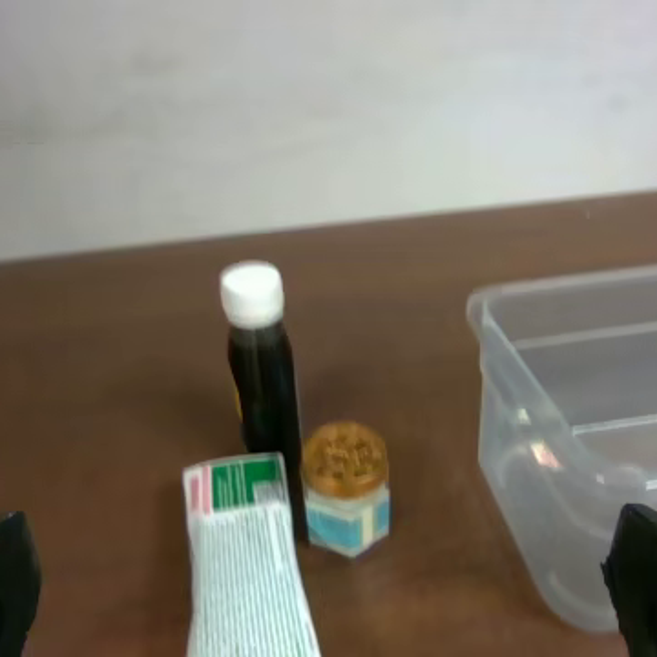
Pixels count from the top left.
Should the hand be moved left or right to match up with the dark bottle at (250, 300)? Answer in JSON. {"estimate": "left"}
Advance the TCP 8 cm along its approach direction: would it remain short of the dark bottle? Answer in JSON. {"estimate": true}
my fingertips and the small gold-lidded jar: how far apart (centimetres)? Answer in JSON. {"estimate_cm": 17.7}
